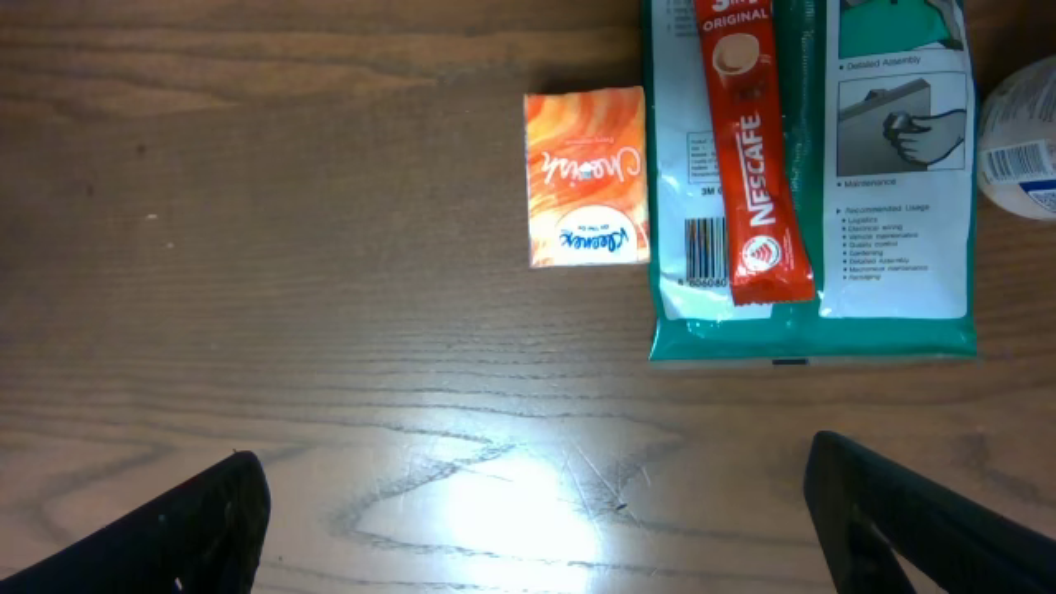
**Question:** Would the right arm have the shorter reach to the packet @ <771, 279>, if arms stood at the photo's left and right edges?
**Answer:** yes

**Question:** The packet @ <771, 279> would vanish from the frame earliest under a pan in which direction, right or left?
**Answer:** left

